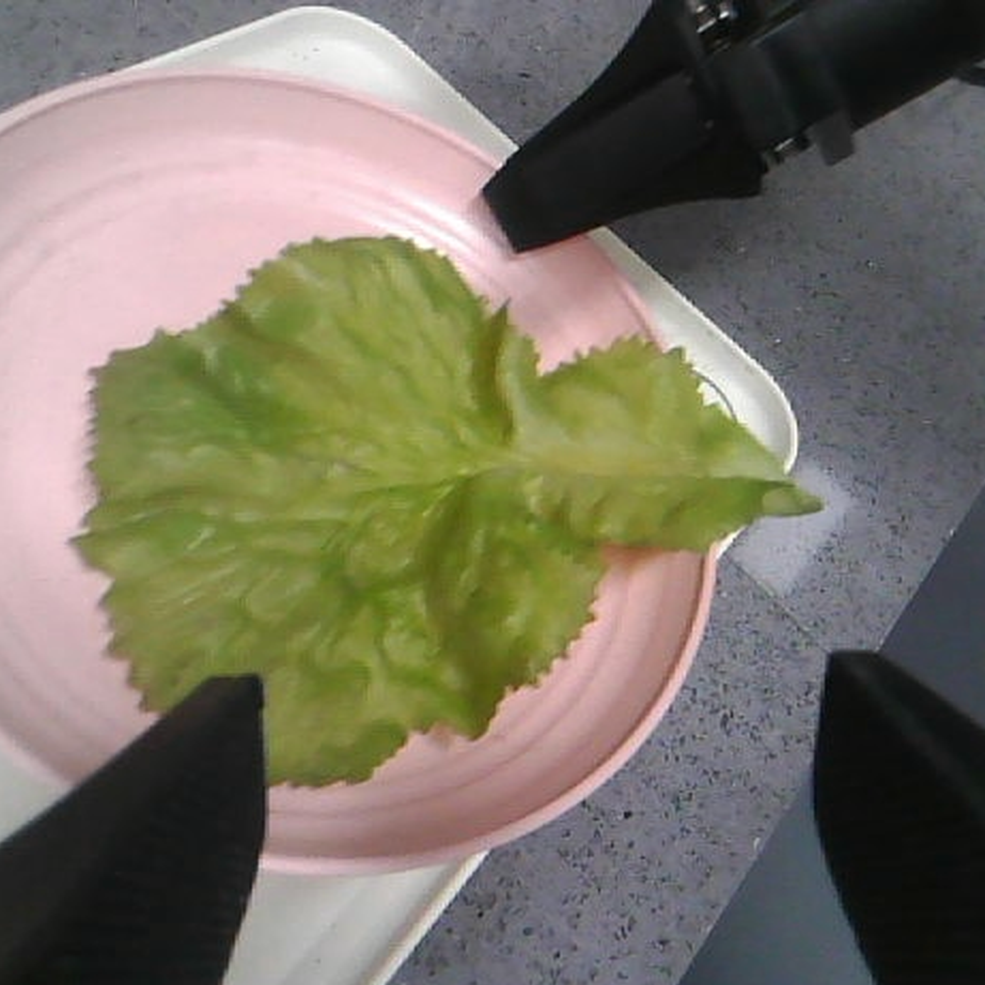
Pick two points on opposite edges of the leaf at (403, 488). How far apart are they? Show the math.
True span ≈ 12.0 cm
Edge pixels: (256, 270), (533, 681)
Span in the image = sqrt((533 - 256)^2 + (681 - 270)^2) = 496 px
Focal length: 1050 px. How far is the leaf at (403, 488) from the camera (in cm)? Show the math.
Distance from the camera = focal length * true span / span in the image = 1050 * 12.0 / 496 = 25.4 cm
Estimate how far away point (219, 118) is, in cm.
28.3
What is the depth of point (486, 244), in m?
0.322
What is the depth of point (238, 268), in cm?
28.4
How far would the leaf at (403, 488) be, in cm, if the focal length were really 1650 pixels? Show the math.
Distance from the camera = focal length * true span / span in the image = 1650 * 12.0 / 496 = 39.9 cm
